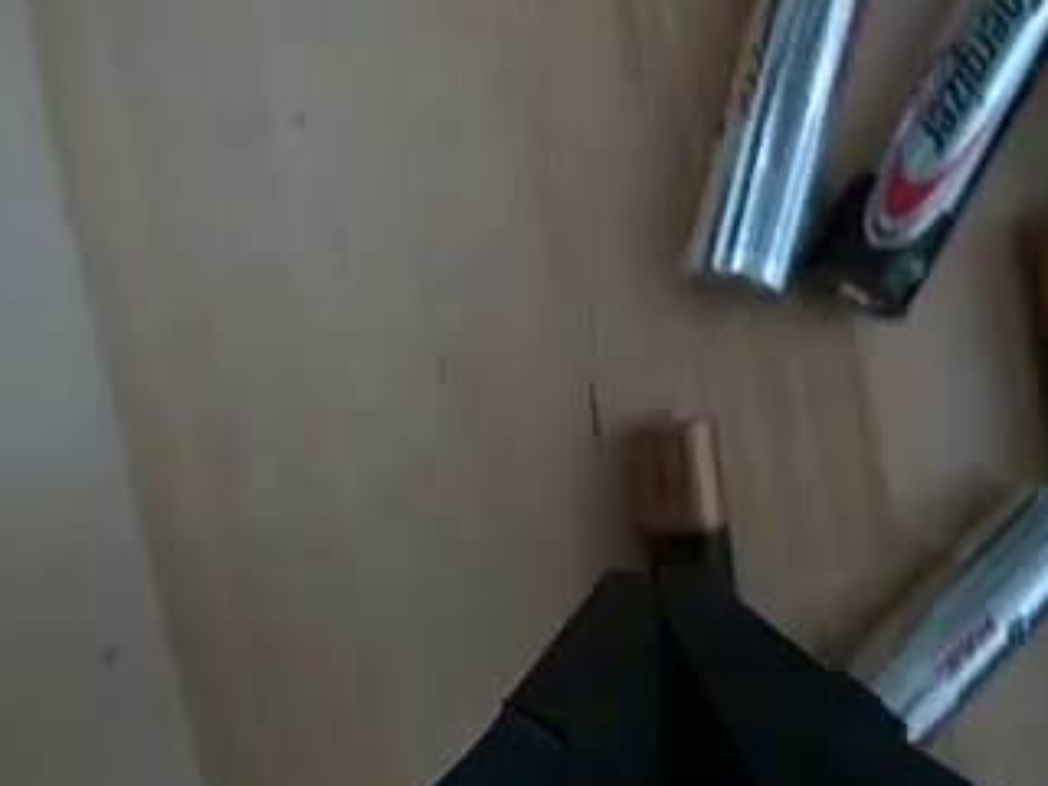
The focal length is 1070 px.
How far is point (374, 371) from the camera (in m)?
0.13
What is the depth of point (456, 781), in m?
0.07
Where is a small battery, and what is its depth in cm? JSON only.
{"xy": [758, 211], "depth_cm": 12.4}
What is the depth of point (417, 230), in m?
0.13
